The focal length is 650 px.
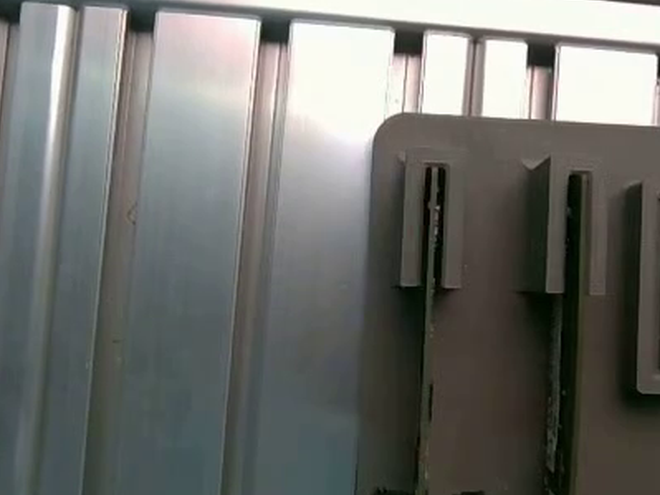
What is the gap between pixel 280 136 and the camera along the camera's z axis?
19.6 centimetres

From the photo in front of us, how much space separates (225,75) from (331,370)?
92 millimetres

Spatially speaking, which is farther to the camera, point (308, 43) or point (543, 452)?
point (308, 43)

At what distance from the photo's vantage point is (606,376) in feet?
0.57

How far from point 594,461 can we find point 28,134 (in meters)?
0.19

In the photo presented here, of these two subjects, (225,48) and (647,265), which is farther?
(225,48)

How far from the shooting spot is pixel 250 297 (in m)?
0.19

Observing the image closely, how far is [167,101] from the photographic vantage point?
19.8cm

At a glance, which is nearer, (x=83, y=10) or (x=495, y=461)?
(x=495, y=461)

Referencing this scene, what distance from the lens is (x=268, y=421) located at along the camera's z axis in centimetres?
18.8

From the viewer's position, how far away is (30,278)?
0.20 metres

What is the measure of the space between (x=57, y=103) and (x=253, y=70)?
58mm

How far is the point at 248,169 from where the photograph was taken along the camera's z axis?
19.5 cm

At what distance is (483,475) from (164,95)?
0.468 feet

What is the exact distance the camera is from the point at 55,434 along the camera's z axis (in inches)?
7.66

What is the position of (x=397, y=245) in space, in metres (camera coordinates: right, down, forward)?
(0.019, 0.000, 0.184)

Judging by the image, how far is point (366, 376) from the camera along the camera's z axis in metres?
0.18

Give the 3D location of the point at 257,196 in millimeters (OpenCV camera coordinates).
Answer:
(-21, -15, 194)

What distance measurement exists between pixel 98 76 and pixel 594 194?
0.476ft

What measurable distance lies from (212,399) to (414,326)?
6.2 centimetres

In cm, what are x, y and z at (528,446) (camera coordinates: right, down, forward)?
(5.5, 5.5, 17.5)
